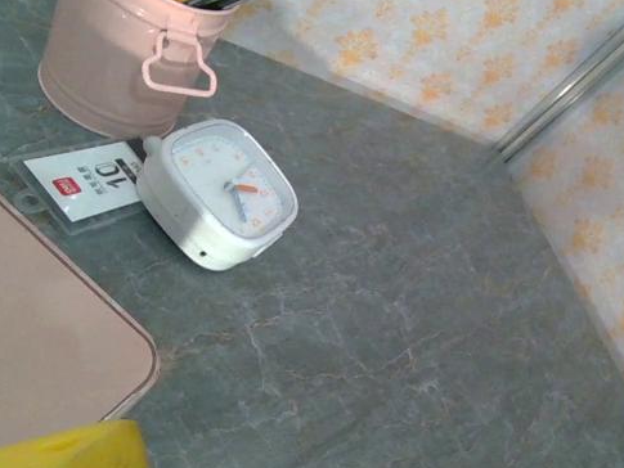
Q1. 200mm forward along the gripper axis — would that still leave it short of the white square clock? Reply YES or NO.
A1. YES.

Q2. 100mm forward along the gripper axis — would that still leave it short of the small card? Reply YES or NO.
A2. YES.

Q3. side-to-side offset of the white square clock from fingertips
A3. 109mm left.

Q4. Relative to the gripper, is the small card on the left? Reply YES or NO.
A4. YES.

